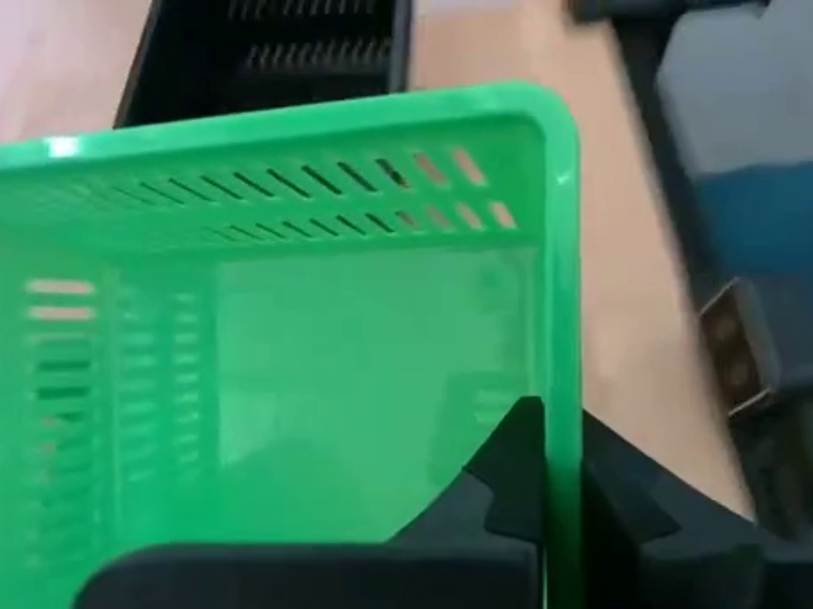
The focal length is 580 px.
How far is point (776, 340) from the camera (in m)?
0.207
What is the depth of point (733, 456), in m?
0.231
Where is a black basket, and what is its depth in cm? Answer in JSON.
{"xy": [236, 54], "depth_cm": 28.7}
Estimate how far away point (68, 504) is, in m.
0.163
